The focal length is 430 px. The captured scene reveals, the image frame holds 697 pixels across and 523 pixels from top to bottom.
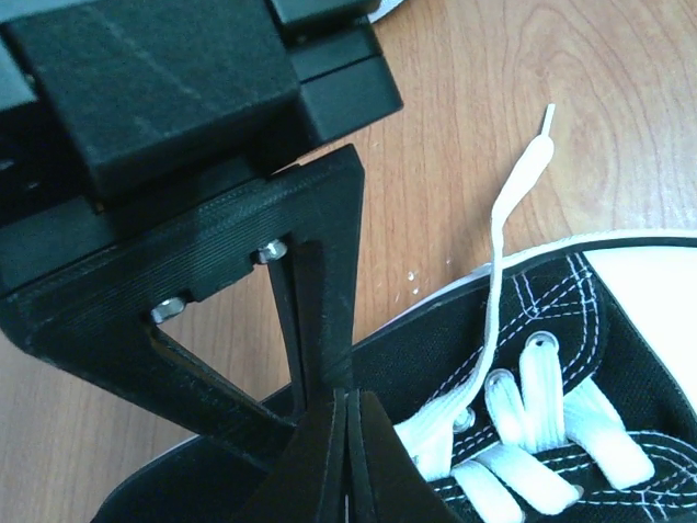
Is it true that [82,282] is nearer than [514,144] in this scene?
Yes

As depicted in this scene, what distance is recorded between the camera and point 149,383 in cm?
7.3

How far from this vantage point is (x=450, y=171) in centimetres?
19.3

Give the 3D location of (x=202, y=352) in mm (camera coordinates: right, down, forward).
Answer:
(-68, 42, 197)

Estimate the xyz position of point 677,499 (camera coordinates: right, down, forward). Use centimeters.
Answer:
(8.5, 6.1, 11.0)

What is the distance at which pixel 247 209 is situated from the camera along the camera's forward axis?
7.4 cm

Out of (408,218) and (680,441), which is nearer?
(680,441)

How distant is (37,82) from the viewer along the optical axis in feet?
0.136

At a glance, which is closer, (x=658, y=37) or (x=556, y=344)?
(x=556, y=344)

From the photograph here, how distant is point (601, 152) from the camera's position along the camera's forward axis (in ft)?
0.585

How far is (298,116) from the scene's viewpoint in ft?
0.206

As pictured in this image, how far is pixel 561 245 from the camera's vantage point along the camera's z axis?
147 mm

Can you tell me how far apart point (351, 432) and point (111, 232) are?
5.1cm

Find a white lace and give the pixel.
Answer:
(496, 273)

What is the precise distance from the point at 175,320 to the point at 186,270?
148mm

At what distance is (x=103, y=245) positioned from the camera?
64mm

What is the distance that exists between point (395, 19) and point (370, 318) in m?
0.160

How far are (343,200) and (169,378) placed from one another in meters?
0.046
